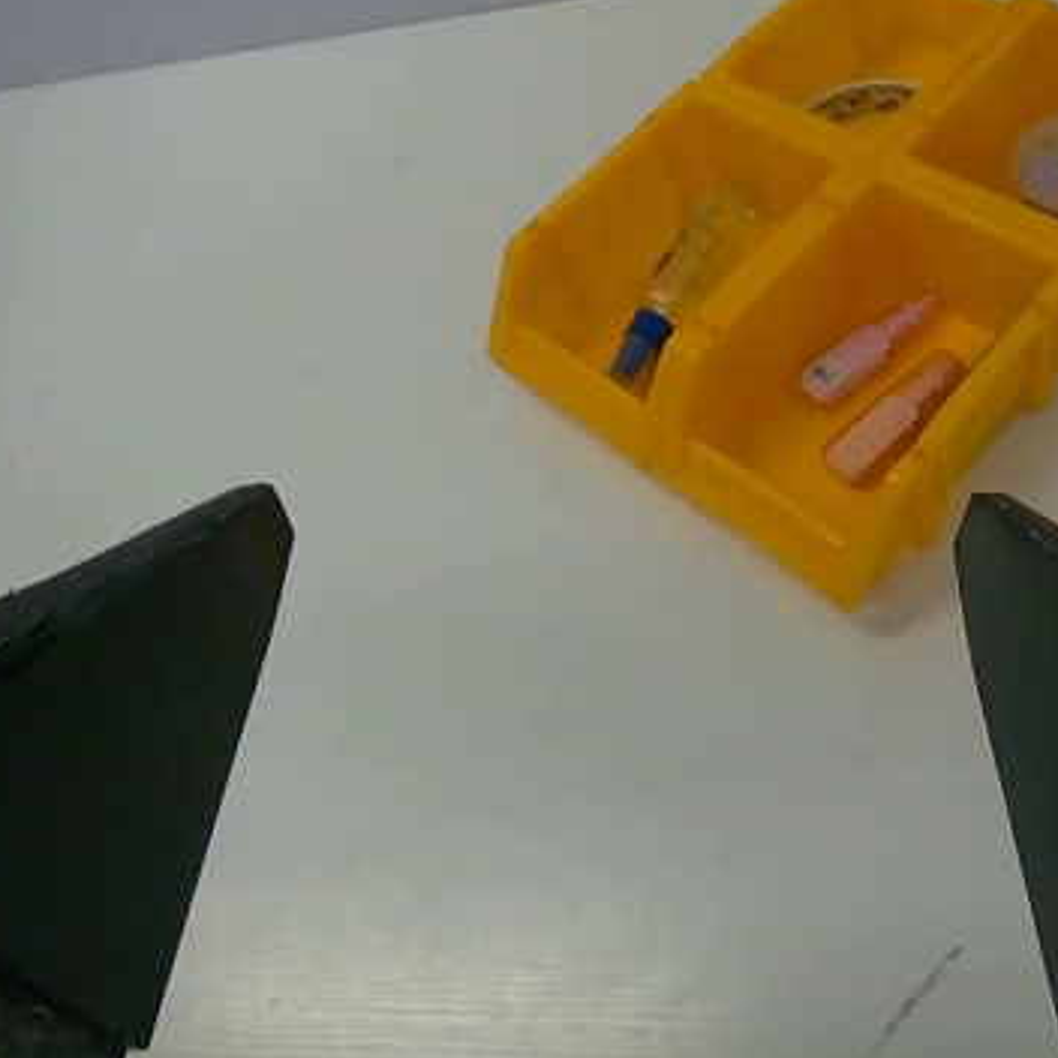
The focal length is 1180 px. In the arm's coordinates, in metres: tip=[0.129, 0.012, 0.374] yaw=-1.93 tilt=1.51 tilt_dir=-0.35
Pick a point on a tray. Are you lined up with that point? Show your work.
Tray: pixel (575, 374)
Spot straight below the gripper: (875, 992)
Offset right in the image ≈ -0.115 m
Offset up in the image ≈ 0.267 m
Image right, in the arm's axes = (cos(yaw), sin(yaw)) = (cos(-1.93), sin(-1.93)) = (-0.352, -0.936)
Image up, in the arm's axes = (-sin(yaw), cos(yaw)) = (0.936, -0.352)
Move = offset right × image right + offset up × image up = -0.115 × (-0.352, -0.936) + 0.267 × (0.936, -0.352) = (0.290, 0.014) m
Target = tip + move = (0.129, 0.012) + (0.290, 0.014) = (0.419, 0.026) m
Distance to move = √(0.290² + 0.014²) = 0.290 m
Lined up (within 0.02 m)? 0.290 ≥ 0.02, so no
